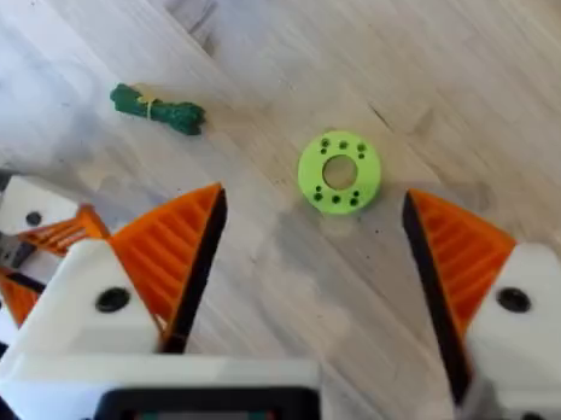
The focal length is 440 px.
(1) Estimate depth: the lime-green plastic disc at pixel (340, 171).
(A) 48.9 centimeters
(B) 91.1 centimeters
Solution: A
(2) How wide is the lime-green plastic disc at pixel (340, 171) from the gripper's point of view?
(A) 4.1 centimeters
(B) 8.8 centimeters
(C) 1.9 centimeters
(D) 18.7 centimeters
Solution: B
